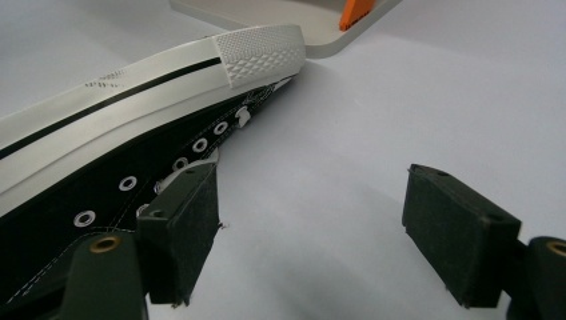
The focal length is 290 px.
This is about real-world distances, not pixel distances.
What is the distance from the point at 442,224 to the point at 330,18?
223mm

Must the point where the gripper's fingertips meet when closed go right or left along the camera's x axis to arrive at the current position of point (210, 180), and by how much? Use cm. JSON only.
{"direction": "left", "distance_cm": 3.1}

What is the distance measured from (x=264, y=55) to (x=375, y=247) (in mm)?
114

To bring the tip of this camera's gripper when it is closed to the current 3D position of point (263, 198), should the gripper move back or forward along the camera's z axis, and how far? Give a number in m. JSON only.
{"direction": "forward", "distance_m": 0.048}

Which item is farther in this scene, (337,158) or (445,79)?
(445,79)

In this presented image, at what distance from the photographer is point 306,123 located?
19.1cm

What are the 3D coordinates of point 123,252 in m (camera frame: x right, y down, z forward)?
(-0.033, 0.019, 0.060)

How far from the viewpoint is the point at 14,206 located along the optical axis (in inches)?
4.27

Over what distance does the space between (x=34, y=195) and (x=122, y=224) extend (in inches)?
1.60

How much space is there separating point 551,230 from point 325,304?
106mm

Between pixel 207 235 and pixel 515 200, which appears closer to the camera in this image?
pixel 207 235

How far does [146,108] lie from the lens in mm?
131

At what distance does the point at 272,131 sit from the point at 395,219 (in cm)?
9.3

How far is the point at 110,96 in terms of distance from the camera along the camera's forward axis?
12.6cm

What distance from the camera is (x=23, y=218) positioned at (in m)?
0.112

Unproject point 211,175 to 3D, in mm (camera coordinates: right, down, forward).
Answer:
(-23, 5, 93)

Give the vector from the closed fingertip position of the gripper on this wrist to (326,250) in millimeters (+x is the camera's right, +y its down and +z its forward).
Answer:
(12, 36, 25)

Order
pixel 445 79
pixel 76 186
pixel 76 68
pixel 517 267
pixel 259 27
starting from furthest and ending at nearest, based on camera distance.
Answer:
pixel 76 68 → pixel 445 79 → pixel 259 27 → pixel 76 186 → pixel 517 267

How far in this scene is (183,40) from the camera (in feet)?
0.947

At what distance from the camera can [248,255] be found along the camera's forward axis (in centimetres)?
14.1

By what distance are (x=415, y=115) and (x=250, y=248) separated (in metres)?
0.128

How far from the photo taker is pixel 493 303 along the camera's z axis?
0.072 meters

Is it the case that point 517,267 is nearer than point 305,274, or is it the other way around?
point 517,267

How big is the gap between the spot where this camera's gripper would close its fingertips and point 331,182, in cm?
5.2

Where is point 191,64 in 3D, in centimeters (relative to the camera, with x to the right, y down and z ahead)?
(-4.3, -4.5, 13.7)

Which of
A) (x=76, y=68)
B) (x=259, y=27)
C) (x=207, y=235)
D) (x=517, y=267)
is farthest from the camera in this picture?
(x=76, y=68)

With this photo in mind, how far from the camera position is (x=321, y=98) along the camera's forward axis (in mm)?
205
